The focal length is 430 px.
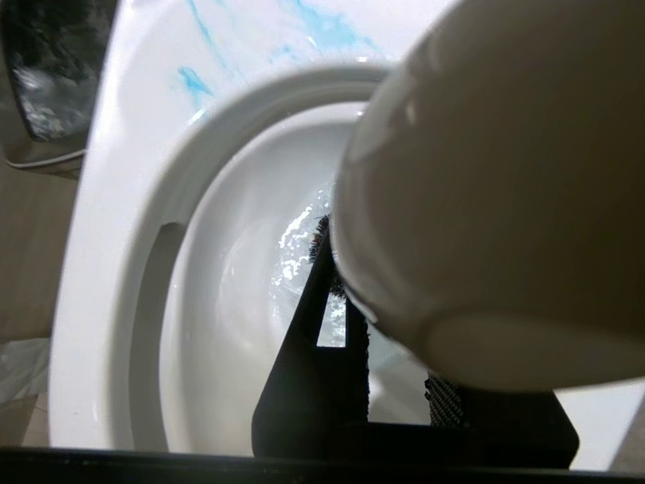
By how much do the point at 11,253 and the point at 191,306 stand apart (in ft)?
1.437

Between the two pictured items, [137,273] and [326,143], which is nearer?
[137,273]

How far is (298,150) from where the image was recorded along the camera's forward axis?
35.2cm

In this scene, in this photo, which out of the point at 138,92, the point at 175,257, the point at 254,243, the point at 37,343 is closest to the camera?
the point at 138,92

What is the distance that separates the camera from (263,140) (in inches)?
12.95

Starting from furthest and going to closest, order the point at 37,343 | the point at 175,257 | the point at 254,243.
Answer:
1. the point at 37,343
2. the point at 254,243
3. the point at 175,257

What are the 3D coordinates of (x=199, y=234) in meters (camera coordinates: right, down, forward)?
(-0.097, -0.006, 0.351)

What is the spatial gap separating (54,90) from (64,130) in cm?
5.4

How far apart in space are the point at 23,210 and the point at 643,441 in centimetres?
94.1

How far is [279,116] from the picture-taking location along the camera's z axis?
31.1cm

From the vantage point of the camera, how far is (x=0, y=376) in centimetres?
55.5

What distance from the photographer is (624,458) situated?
0.598m

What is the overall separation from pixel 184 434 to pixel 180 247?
148mm

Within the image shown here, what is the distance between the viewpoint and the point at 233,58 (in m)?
0.270

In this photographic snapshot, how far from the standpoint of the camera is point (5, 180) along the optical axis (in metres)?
0.592

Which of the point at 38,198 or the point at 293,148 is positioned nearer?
the point at 293,148

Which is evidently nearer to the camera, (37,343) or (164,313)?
(164,313)

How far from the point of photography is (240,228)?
14.97 inches

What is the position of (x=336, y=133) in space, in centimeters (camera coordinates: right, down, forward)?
(1.2, -8.5, 33.9)

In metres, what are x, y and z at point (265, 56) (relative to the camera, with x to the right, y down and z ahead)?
(-0.034, -0.112, 0.265)

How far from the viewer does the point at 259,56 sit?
0.266m

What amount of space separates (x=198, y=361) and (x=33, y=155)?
0.890 ft

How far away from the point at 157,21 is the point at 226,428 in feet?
1.025
